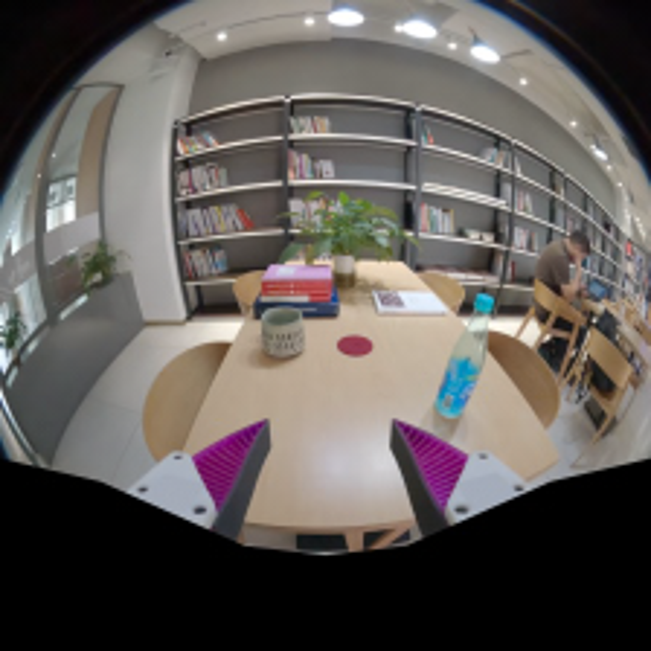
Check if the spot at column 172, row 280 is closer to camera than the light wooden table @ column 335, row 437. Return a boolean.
false
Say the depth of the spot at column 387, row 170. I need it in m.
~1.98 m
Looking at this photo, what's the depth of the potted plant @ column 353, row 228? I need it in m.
~0.80 m
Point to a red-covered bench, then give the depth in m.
No red-covered bench in view, so I can't say.
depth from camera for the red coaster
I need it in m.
~0.62 m
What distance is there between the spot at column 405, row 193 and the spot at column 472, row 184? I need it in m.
~0.79 m
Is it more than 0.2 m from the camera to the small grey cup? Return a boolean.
true
